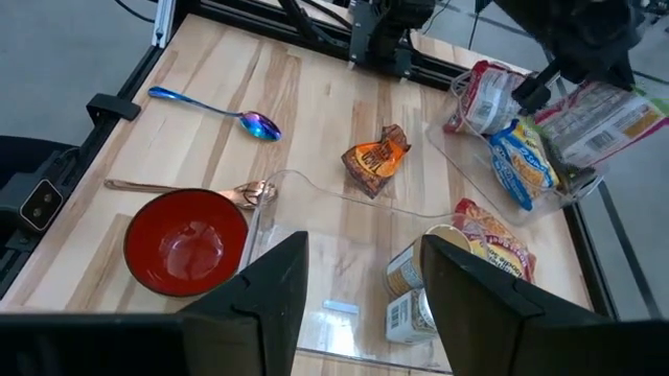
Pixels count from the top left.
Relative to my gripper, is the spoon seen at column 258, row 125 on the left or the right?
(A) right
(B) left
(B) left
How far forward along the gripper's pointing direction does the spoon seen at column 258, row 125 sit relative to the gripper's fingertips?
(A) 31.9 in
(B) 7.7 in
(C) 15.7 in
(C) 15.7 in
